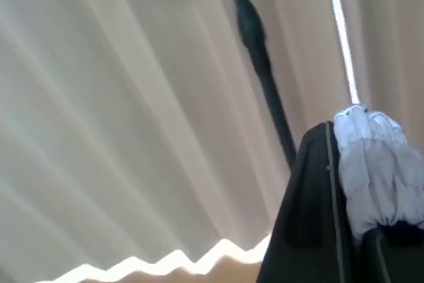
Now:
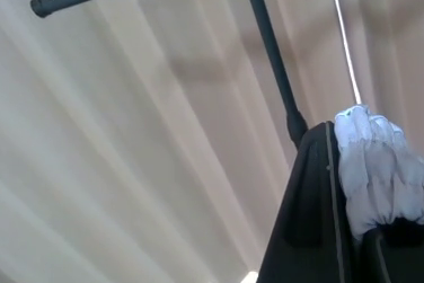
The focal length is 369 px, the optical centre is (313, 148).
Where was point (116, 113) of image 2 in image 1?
[56, 31]
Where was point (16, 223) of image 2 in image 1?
out of view
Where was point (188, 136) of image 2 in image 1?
[144, 67]
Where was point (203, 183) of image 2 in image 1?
[165, 127]
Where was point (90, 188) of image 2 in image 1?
[35, 126]
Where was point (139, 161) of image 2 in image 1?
[88, 95]
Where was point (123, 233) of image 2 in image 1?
[77, 183]
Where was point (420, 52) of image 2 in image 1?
out of view
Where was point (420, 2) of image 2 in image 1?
out of view
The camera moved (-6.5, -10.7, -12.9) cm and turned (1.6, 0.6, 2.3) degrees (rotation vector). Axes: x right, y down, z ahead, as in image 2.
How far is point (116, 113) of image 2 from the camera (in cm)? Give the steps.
Same point in image 1: (56, 31)
Lens distortion: small
Without the rotation = (56, 31) rotated by (-1.6, -0.6, -2.3) degrees = (48, 52)
Shift in x = 48 − 116 = -68 px
Pixels from centre = 48 − 313 = -265 px
Depth = (focal length × move right − pixels from centre × move ahead) ÷ shift = (369 × (-6.5) − (-265) × (-12.9)) ÷ (-68) = (-2398.5 − 3418.5) ÷ (-68) = -5817 ÷ (-68) = 85.5 cm
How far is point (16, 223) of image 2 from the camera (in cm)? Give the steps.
Same point in image 1: out of view, so can't triangulate
Depth by eye ≈ 101.9 cm
